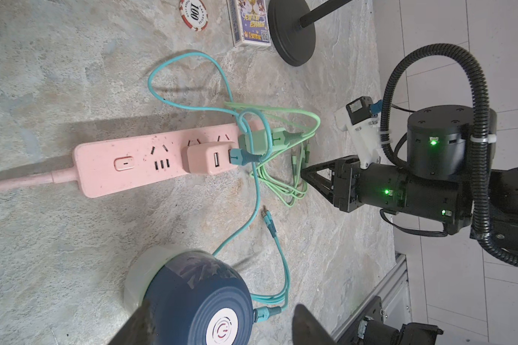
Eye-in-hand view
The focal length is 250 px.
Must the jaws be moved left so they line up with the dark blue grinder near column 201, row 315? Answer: Yep
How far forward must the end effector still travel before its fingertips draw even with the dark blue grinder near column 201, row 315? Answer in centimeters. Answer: Along the tool axis, the dark blue grinder near column 201, row 315 sits beyond the tool tip by 4.8 cm.
